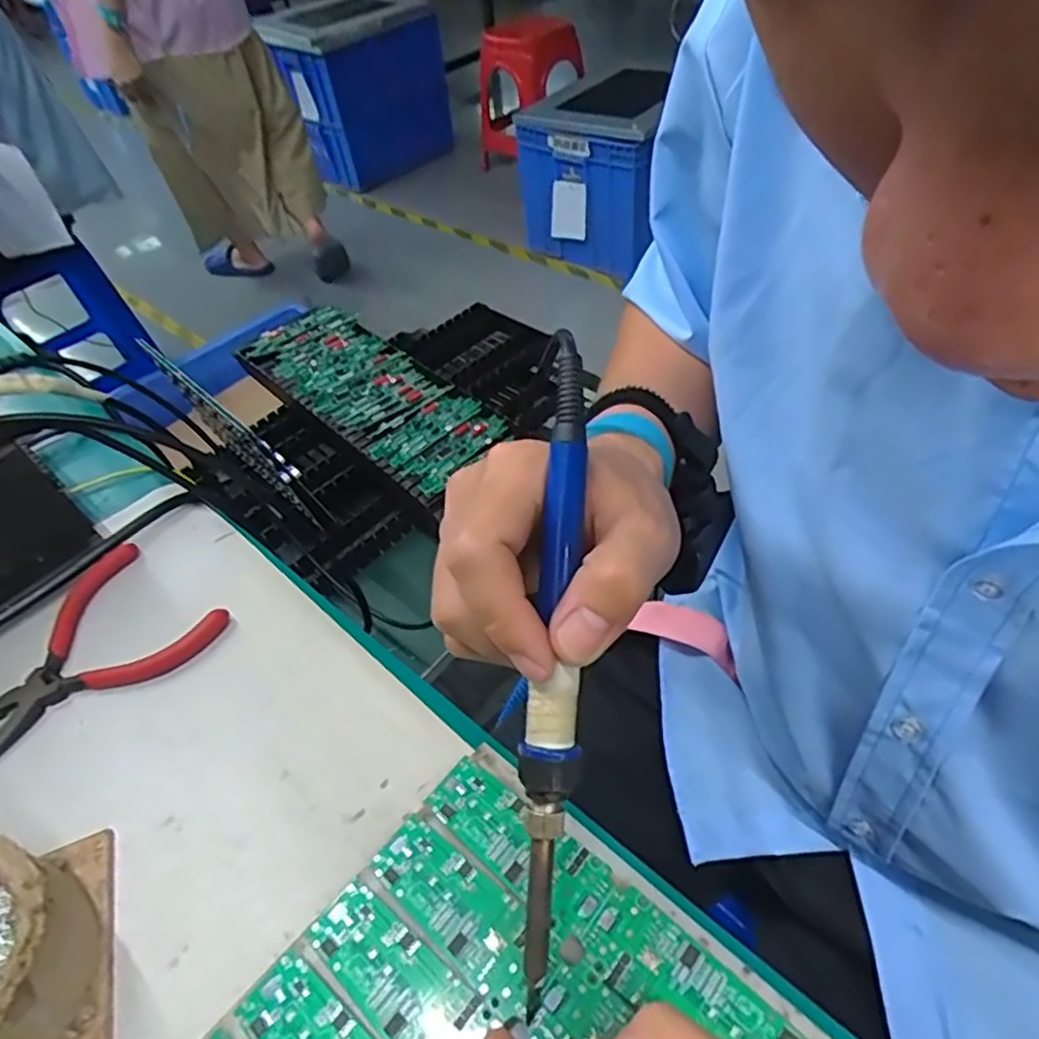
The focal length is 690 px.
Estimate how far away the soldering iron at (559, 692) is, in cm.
22.4
